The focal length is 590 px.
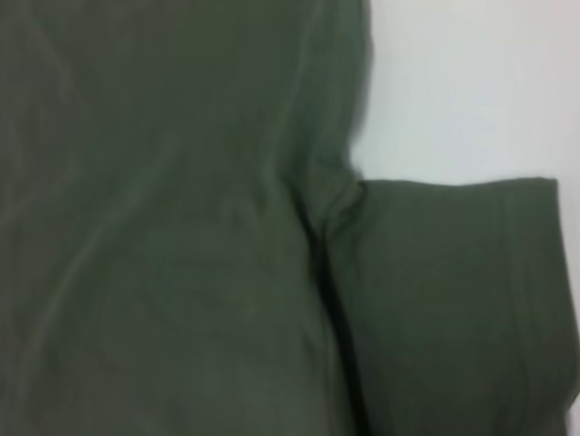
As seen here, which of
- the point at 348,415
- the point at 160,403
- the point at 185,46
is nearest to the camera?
the point at 348,415

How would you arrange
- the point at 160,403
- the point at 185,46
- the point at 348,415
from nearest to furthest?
the point at 348,415, the point at 160,403, the point at 185,46

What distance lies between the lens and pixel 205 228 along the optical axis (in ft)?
0.919

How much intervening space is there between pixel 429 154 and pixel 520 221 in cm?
4.7

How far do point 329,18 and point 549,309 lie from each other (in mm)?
169

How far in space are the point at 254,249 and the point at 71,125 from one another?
15.6 centimetres

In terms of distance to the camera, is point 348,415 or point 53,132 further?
point 53,132

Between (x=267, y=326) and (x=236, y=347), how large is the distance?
0.055 feet

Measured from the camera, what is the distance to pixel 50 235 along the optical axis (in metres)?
0.326

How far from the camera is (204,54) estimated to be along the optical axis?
321 mm

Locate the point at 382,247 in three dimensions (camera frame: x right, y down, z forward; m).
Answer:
(0.037, 0.012, 0.236)

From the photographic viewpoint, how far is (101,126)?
0.338m

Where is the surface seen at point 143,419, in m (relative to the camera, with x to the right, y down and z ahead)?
(-0.063, 0.087, 0.260)

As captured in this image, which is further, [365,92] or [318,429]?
[365,92]

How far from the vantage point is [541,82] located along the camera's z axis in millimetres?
233

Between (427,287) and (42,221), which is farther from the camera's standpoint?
(42,221)

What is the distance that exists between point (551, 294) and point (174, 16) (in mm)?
250

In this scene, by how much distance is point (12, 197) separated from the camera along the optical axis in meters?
0.352

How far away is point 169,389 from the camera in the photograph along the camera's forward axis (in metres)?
0.258

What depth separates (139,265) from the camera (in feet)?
0.954

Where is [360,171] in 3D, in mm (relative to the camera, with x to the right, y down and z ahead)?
(30, -20, 254)

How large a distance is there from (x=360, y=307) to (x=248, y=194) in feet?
0.258

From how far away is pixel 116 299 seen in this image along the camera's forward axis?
0.950 feet
